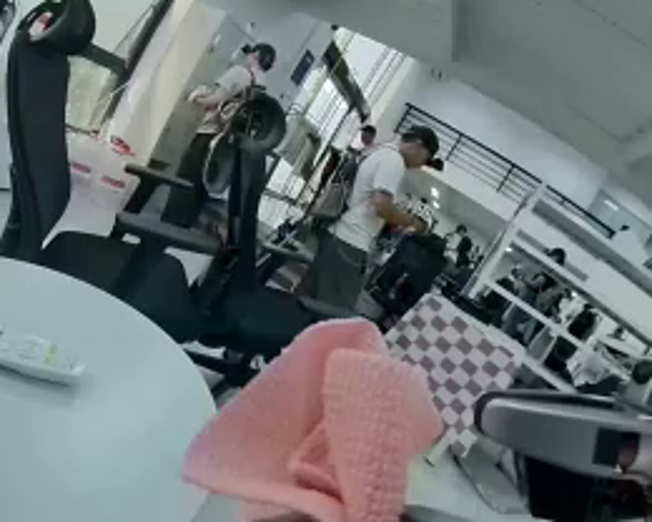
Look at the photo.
Operator: What's the z-distance of the spot at pixel (184, 400) from the camera, in metres? Round it.
Robot: The depth is 0.4m.
Operator: Find the difference in distance from the camera, the spot at pixel (357, 74) versus the spot at pixel (116, 104). Give it in metres. Round it.
Robot: It's 1.1m farther away.
Operator: More than 0.2m between the camera and the spot at pixel (53, 407)? (Y/N)
Robot: Y.
